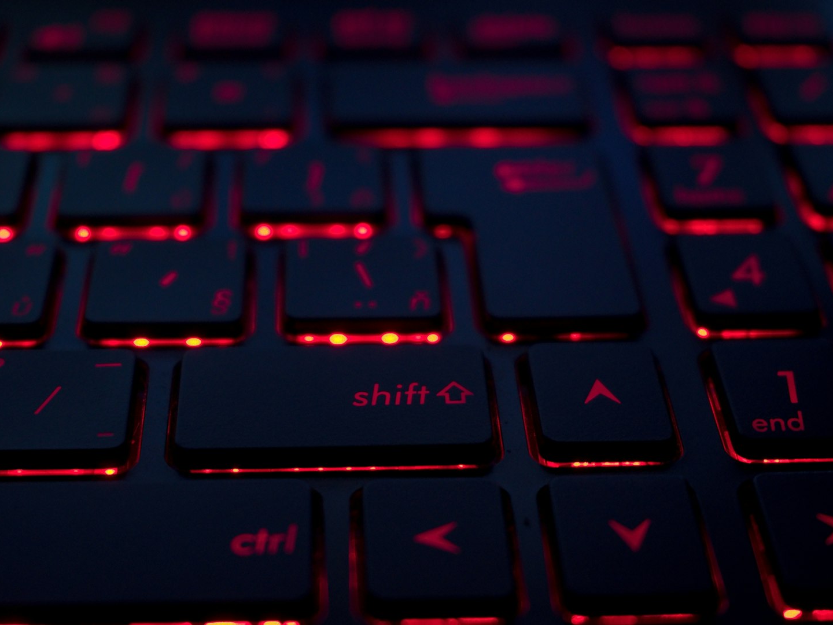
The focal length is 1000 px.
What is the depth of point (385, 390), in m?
0.094
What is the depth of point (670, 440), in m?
0.092
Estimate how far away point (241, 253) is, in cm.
10.3
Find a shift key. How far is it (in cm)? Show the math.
Position in the image: (334, 408)
Edge pixels: (173, 412), (489, 406)
Span in the image = √((489 - 173)² + (412 - 406)²) = 316 px
Actual span ≈ 2.9 cm
Distance from the camera = focal length · actual span / span in the image = 1000 · 2.9 / 316 = 9.2 cm
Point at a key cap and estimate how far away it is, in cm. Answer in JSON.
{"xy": [98, 551], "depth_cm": 8.6}
